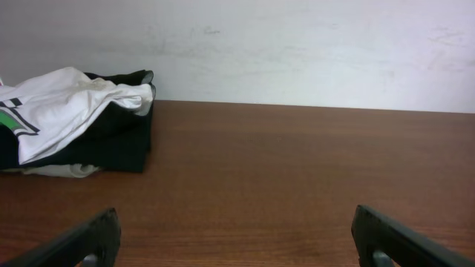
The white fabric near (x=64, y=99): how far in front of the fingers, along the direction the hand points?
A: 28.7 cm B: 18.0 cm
A
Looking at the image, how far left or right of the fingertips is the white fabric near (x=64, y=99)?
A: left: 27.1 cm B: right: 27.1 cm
A
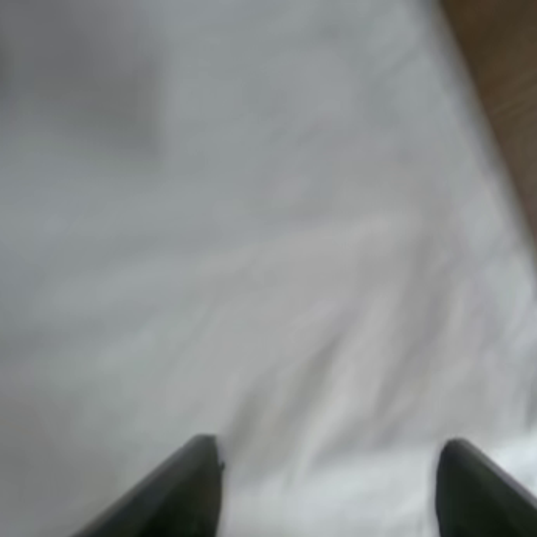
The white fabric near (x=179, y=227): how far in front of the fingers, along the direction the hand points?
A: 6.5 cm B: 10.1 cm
B
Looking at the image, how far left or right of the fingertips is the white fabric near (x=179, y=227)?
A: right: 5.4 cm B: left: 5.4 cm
B
